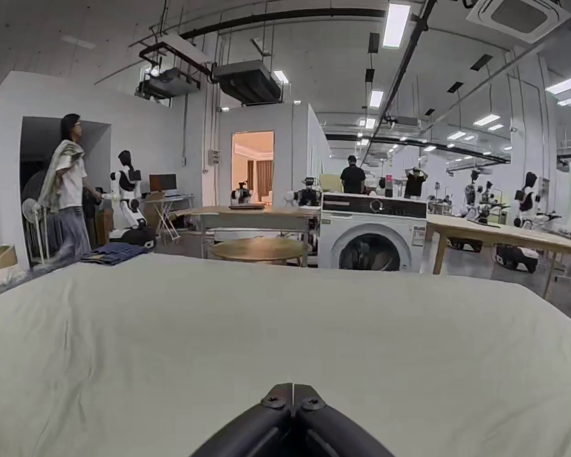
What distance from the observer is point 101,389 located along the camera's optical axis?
0.903ft

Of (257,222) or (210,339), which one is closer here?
(210,339)

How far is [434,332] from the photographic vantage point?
0.475 m

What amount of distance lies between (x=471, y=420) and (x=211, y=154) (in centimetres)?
675.2

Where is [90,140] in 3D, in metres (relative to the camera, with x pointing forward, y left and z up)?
(4.195, 3.945, 1.990)

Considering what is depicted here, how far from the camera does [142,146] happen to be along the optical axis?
4.961 meters

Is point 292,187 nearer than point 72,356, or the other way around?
point 72,356

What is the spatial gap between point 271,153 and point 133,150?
3.418m

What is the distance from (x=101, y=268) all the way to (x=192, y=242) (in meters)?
3.564

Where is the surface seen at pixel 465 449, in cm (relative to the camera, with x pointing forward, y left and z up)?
(17.9, -22.3, -25.7)

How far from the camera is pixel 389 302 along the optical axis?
0.642 metres

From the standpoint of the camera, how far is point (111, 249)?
3.375ft

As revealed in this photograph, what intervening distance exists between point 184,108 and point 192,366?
678.7 cm

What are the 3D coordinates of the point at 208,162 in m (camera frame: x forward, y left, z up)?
(6.157, 1.892, 1.662)

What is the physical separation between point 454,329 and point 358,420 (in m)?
0.373

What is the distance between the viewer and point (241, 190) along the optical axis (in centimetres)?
364.2

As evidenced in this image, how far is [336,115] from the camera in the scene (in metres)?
8.211

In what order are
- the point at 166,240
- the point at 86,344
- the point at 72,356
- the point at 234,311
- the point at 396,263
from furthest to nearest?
the point at 166,240
the point at 396,263
the point at 234,311
the point at 86,344
the point at 72,356

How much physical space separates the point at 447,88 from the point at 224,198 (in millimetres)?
8127

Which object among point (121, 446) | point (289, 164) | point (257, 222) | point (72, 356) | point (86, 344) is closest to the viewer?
point (121, 446)

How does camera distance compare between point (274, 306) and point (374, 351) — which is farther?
point (274, 306)

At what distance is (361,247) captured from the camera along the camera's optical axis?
55.60 inches

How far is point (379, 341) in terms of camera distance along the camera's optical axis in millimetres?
454
